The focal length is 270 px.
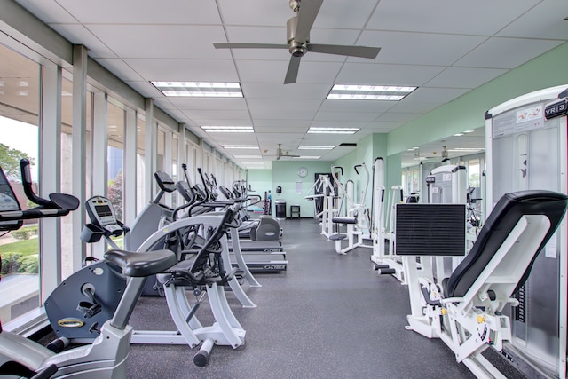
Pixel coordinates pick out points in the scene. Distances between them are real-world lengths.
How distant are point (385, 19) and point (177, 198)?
17.8 ft

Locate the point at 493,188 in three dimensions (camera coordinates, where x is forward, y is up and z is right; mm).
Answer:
(2223, 7, 1745)

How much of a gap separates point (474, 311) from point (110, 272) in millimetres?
2572

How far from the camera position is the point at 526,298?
1.93 metres

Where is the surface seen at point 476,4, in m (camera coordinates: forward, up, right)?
(2.06, 1.43, 1.48)

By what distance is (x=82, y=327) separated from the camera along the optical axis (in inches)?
82.3

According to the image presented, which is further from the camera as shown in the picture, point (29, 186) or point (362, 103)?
point (362, 103)

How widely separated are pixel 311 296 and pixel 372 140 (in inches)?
180

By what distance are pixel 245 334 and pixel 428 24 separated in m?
3.10

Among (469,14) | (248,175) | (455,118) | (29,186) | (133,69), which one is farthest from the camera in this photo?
(248,175)

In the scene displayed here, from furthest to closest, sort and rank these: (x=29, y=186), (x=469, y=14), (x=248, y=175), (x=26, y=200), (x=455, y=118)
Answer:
(x=248, y=175), (x=455, y=118), (x=26, y=200), (x=469, y=14), (x=29, y=186)

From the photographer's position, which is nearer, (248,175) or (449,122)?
(449,122)

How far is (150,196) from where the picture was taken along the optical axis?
4.48 metres

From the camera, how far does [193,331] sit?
86.8 inches

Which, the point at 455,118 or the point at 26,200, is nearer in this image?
the point at 26,200

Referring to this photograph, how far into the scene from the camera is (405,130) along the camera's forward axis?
18.9 feet

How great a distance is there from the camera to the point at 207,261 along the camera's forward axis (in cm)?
237

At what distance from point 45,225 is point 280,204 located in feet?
30.8

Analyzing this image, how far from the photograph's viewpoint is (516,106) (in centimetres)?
200

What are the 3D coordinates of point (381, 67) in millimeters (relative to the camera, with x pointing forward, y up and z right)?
(3121, 1420, 1135)

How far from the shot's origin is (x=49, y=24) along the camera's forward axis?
2.37m

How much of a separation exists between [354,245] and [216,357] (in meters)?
3.88

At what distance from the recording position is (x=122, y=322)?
128cm
